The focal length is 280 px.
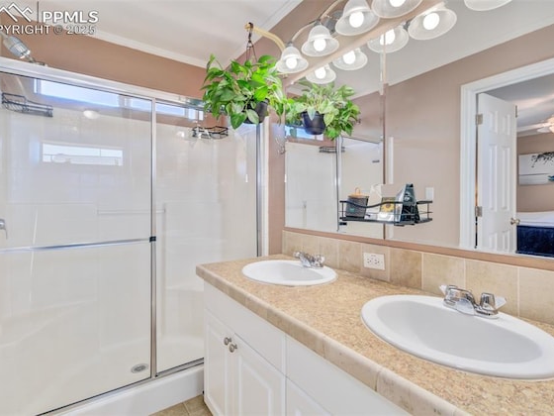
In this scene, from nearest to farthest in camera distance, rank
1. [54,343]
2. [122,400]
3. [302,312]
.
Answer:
[302,312], [122,400], [54,343]

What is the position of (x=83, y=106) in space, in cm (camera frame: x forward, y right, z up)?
(211, -138, 73)

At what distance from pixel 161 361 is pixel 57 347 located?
70 centimetres

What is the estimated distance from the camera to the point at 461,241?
40.0 inches

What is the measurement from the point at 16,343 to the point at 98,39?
6.88 feet

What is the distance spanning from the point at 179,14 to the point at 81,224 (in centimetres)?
162

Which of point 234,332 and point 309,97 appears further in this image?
point 309,97

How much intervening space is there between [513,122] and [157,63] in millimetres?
2459

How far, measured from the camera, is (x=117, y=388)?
1725 millimetres

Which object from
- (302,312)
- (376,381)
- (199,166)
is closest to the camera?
(376,381)

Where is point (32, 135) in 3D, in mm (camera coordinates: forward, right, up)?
(2008, -1647, 490)

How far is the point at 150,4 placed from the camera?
1.81 meters

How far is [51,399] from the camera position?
5.64 ft

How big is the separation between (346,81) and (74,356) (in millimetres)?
2465

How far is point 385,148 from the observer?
1309 millimetres

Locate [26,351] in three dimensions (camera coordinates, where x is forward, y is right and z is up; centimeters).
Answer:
(186, -156, -89)

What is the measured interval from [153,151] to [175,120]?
18.2 inches

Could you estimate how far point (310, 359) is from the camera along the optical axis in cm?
81

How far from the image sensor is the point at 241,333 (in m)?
1.16

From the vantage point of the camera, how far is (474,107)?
994mm

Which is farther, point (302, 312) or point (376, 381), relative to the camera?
point (302, 312)

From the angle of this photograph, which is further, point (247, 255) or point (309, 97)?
point (247, 255)

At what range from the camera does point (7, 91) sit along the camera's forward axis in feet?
5.75
